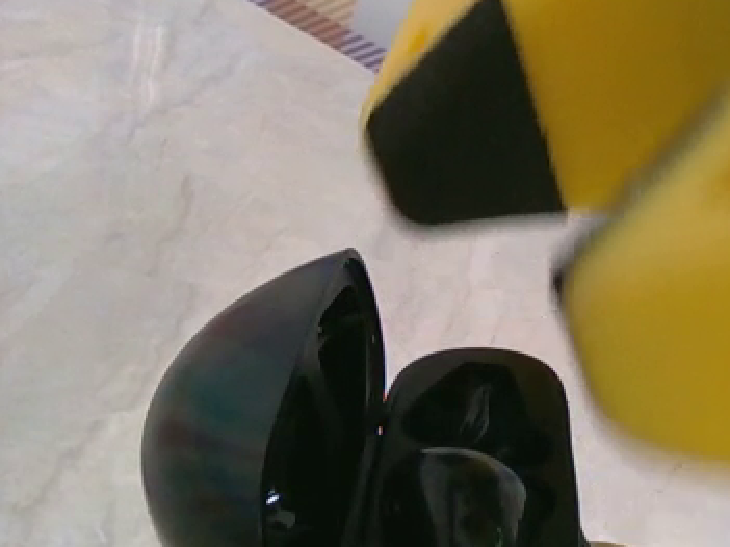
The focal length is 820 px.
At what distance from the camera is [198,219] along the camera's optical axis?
1.633 feet

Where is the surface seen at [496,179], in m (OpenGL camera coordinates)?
(0.015, 0.010, -0.090)

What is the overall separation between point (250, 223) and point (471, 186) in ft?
1.398

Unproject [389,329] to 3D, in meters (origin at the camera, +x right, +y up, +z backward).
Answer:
(0.015, -0.032, -0.470)

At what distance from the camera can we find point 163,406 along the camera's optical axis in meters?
0.072

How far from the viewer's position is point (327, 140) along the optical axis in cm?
60.1

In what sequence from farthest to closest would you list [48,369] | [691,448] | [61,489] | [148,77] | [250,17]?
[250,17] > [148,77] > [48,369] > [61,489] > [691,448]

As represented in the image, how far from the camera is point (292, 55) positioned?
683mm

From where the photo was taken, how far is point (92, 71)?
58.3 cm

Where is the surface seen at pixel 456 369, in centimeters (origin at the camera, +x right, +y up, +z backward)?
(1.1, -1.1, -9.3)

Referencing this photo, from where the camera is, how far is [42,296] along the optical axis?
16.64 inches

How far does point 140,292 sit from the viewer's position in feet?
1.450

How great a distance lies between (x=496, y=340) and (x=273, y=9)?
474mm

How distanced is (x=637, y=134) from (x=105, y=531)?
307mm

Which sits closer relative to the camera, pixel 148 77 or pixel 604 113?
pixel 604 113

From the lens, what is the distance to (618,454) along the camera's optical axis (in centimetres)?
44.4

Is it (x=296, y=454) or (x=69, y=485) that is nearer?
(x=296, y=454)

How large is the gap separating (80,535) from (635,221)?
0.333m

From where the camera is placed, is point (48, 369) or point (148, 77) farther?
point (148, 77)

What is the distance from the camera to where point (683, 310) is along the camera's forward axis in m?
0.043

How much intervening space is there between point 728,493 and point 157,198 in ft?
1.231

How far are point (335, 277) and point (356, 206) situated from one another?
0.469 meters

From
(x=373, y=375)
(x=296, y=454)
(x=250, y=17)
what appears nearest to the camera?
(x=296, y=454)
